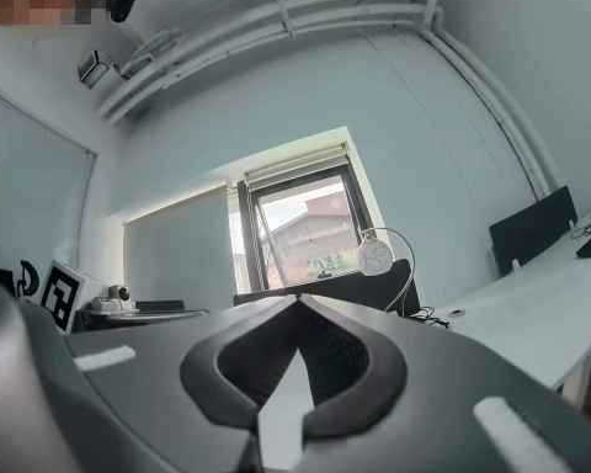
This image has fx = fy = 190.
Is the spot at pixel (x=470, y=125) nearer the camera than the spot at pixel (x=175, y=86), or is it the reverse?
[a] the spot at pixel (x=470, y=125)
[b] the spot at pixel (x=175, y=86)
Answer:
[a]
Let me check the distance from the spot at pixel (x=379, y=196) to the spot at pixel (x=369, y=112).
[a] 21.1 inches
[b] 86.2 inches
[c] 10.5 inches
[d] 42.7 inches
Answer:
[a]
Between the spot at pixel (x=470, y=125) and the spot at pixel (x=269, y=127), what's the distance?
[a] 33.7 inches
[b] 22.3 inches
[c] 51.0 inches
[d] 14.8 inches
Answer:
[c]
Estimate the camera's range to the spot at pixel (x=369, y=112).
[a] 67.5 inches
[b] 34.9 inches
Answer:
[b]
